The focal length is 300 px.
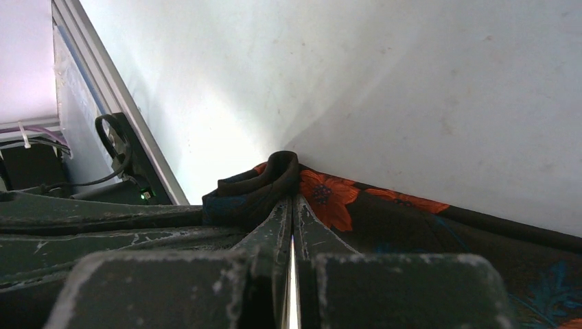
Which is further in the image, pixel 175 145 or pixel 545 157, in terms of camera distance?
pixel 175 145

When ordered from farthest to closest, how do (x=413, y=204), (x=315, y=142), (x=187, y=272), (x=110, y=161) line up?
(x=110, y=161), (x=315, y=142), (x=413, y=204), (x=187, y=272)

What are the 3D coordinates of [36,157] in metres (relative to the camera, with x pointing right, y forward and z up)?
(-0.478, 0.542, 0.013)

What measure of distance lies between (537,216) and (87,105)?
0.455 m

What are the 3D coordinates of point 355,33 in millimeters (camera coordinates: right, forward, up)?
(25, 116, 52)

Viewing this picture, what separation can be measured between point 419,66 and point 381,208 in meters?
0.055

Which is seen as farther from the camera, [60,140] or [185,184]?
[60,140]

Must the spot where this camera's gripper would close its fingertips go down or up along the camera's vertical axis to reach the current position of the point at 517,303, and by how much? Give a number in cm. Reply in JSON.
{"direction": "down", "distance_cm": 2.6}

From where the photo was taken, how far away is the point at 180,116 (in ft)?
0.745

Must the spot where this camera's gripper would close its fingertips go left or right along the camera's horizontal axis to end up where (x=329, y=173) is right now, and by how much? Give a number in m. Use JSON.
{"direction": "right", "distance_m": 0.018}

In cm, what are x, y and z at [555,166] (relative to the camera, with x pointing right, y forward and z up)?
(7.7, 8.6, 0.0)

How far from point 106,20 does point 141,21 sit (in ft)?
0.260

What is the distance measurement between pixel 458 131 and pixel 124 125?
0.968 feet

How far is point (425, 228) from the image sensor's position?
108 millimetres

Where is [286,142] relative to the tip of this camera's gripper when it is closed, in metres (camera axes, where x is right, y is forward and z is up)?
(-0.003, 0.008, 0.030)

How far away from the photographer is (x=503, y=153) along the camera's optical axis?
0.094 m

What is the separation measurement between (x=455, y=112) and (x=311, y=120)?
6.3 centimetres

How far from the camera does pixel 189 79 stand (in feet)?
0.679

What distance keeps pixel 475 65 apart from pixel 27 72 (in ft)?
1.943

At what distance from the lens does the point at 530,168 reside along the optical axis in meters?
0.090

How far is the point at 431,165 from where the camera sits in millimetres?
110

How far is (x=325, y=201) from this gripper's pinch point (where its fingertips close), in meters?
0.020

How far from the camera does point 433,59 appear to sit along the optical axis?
3.94 inches

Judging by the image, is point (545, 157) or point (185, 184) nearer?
point (545, 157)

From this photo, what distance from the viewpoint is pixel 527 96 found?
3.39 inches

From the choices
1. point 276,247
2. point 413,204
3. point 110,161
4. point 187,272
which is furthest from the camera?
point 110,161

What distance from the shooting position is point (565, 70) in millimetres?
79
